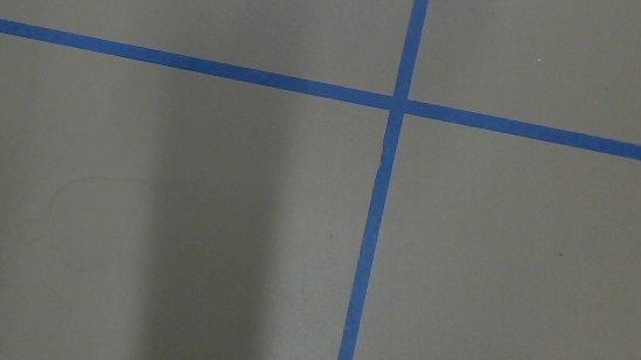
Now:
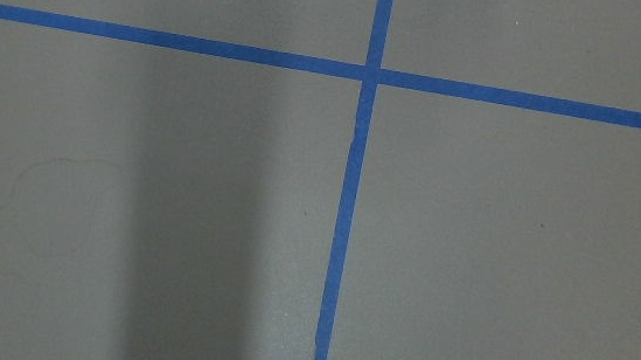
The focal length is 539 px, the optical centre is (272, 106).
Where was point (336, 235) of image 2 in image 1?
[361, 258]
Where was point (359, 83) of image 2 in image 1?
[386, 112]
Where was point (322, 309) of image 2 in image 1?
[346, 329]
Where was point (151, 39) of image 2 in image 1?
[189, 64]
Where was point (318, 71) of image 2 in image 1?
[347, 100]
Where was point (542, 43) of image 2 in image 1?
[562, 80]
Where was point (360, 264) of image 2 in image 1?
[383, 287]
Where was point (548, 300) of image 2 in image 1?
[564, 328]
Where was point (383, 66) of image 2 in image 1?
[410, 97]
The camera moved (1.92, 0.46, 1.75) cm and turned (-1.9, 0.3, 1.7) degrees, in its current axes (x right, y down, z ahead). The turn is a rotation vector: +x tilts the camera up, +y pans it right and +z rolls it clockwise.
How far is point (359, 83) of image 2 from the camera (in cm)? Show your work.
Match in image 1: (386, 112)
Lens distortion: small
Corrected for the turn = (386, 112) rotated by (1.9, -0.3, -1.7) degrees = (383, 91)
Parallax in x = 383 - 359 = 24 px
Pixels from centre = 383 - 272 = 111 px
Depth = (focal length * move right - pixels from centre * move ahead) / parallax = (539 * 1.92 - 111 * 1.75) / 24 = (1034.88 - 194.25) / 24 = 840.63 / 24 = 35.0 cm
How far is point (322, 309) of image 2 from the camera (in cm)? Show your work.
Match in image 1: (346, 329)
Lens distortion: small
Corrected for the turn = (346, 329) rotated by (1.9, -0.3, -1.7) degrees = (348, 306)
Parallax in x = 348 - 322 = 26 px
Pixels from centre = 348 - 272 = 76 px
Depth = (focal length * move right - pixels from centre * move ahead) / parallax = (539 * 1.92 - 76 * 1.75) / 26 = (1034.88 - 133) / 26 = 901.88 / 26 = 34.7 cm
